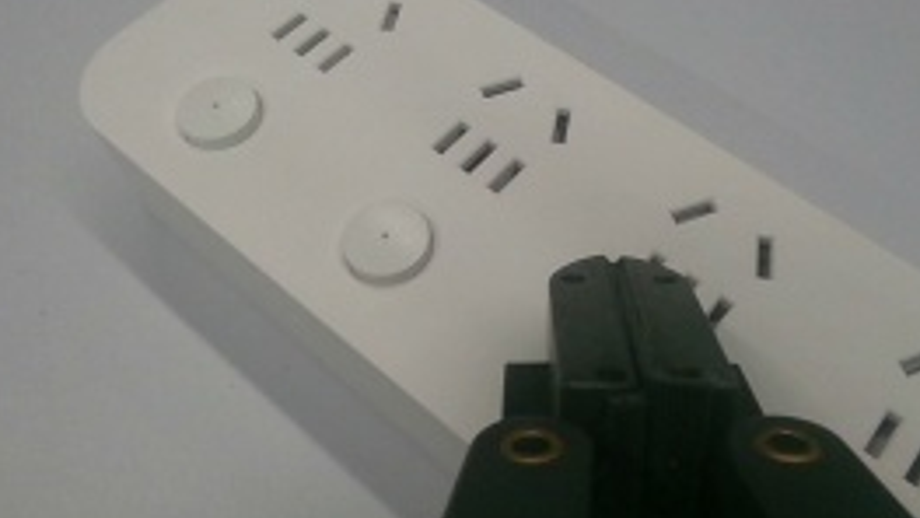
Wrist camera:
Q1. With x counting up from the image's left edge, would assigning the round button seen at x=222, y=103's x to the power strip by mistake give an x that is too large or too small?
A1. Too small

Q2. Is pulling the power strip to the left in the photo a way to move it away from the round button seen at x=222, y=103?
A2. No

